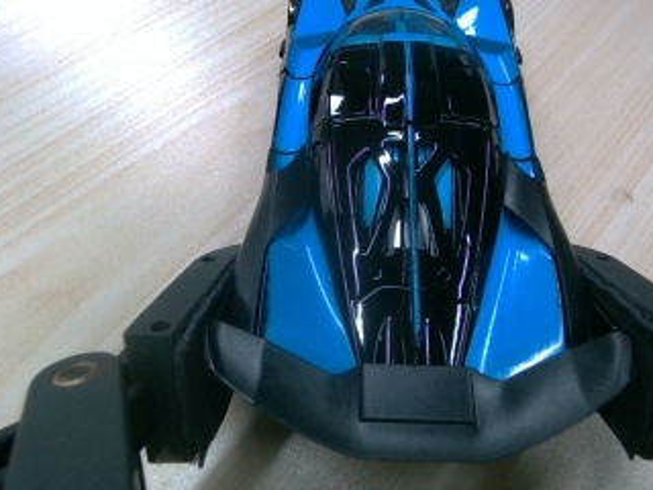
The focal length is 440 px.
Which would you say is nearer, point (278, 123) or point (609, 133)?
point (278, 123)

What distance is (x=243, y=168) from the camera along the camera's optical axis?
0.433ft

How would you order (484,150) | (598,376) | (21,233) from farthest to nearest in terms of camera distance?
(21,233) → (484,150) → (598,376)

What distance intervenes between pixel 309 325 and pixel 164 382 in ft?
0.07

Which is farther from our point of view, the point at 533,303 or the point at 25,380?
the point at 25,380

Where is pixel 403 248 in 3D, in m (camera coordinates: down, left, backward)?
(0.001, -0.013, -0.075)

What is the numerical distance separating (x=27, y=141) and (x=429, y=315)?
0.447 feet

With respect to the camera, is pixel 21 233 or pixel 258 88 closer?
pixel 21 233

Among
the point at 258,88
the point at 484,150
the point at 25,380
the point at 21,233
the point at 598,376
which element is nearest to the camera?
the point at 598,376

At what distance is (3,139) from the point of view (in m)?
0.14

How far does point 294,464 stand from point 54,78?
14.7 centimetres

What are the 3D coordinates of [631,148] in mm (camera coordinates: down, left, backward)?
(-30, -94, -129)

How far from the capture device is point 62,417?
53mm

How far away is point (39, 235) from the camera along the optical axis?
0.12 metres

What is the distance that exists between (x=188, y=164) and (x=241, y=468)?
0.09m

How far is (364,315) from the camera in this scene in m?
0.07

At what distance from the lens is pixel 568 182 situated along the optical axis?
0.405ft

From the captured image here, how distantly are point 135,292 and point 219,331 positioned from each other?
57 millimetres

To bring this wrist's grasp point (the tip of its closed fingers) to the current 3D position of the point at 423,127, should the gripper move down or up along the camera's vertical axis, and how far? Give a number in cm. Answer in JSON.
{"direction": "up", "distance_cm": 2.9}

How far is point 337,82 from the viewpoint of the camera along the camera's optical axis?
92mm

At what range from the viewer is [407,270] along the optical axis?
0.07 m

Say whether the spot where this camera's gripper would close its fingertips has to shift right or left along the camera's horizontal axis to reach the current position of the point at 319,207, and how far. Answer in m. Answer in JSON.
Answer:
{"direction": "left", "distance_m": 0.019}

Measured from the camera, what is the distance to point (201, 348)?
0.225 ft

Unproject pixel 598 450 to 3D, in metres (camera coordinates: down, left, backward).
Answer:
(0.043, -0.058, -0.089)

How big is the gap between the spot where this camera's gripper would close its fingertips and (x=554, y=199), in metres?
0.05

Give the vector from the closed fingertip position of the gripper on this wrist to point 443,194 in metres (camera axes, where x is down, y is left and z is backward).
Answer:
(-0.017, -0.003, 0.035)
